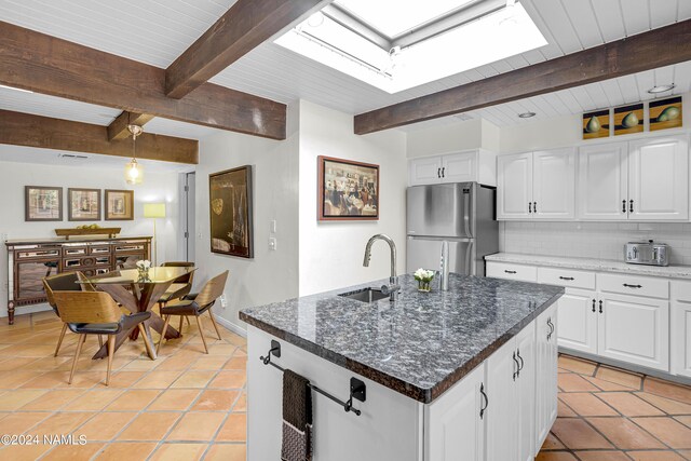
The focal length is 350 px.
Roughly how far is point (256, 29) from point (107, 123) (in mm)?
3379

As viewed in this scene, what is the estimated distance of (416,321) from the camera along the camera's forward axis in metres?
1.61

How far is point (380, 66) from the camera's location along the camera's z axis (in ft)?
9.42

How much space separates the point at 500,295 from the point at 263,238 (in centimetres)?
244

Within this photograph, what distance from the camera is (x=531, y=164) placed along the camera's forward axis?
153 inches

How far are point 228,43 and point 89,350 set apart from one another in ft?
11.6

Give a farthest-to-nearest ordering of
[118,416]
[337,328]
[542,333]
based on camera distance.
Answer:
[118,416] > [542,333] > [337,328]

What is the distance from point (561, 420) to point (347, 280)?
2128mm

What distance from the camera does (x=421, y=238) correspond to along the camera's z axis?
14.0 feet

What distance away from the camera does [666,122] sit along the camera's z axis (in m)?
3.16

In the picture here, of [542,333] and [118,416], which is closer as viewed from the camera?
[542,333]

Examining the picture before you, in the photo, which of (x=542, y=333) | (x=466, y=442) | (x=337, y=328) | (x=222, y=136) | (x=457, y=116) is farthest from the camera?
(x=222, y=136)

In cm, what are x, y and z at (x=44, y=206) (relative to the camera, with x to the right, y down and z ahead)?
(-471, -37, 545)

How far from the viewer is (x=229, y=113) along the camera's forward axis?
3018 mm

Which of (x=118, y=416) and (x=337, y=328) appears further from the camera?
(x=118, y=416)

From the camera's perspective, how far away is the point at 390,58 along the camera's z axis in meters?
2.80

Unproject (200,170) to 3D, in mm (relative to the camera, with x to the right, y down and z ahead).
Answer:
(-2065, -860, 4941)

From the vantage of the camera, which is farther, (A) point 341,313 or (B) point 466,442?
(A) point 341,313

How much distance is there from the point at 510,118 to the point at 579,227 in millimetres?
1418

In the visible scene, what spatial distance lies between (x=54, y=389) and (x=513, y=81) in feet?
14.2

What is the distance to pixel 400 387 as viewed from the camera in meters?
1.01

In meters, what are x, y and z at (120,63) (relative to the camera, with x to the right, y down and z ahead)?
(-1.54, -1.14, 2.38)

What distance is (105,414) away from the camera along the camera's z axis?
2.47 meters
